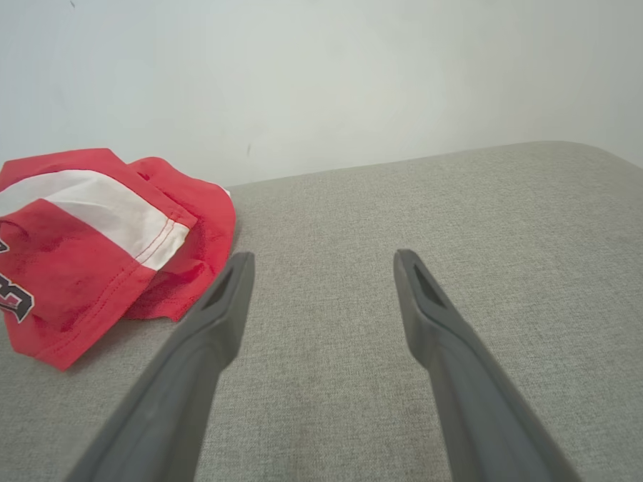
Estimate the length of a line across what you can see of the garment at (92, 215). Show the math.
Real size ≈ 12.7 cm
Endpoints: (65, 152), (138, 318)
Size in the image = √((138 − 65)² + (318 − 152)²) = 181 px
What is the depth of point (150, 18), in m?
0.483
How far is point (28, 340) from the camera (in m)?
0.203
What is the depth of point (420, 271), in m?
0.099
